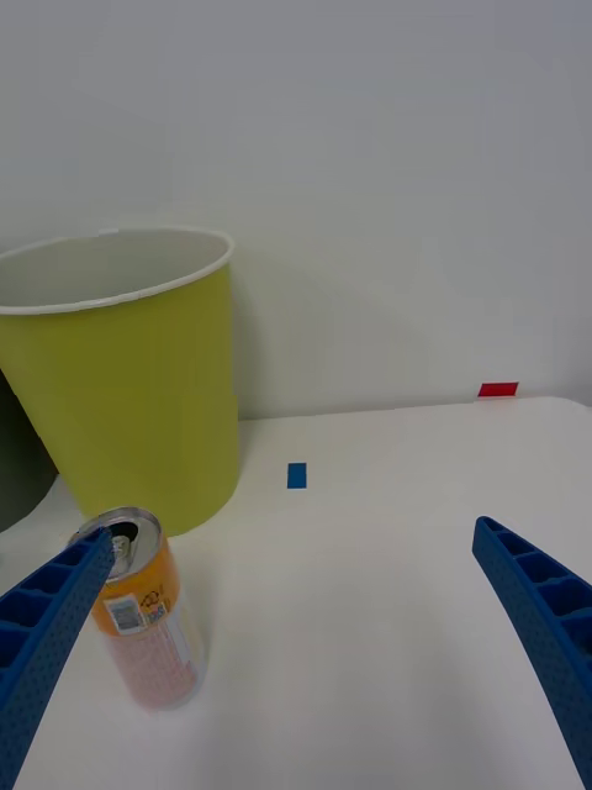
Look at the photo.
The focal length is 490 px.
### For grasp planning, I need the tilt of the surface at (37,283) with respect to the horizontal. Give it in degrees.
Around 79°

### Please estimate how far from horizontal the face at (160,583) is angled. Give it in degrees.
Around 90°

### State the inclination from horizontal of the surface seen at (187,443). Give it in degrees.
Around 88°

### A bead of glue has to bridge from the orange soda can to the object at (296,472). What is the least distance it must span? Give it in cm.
Around 17.7 centimeters

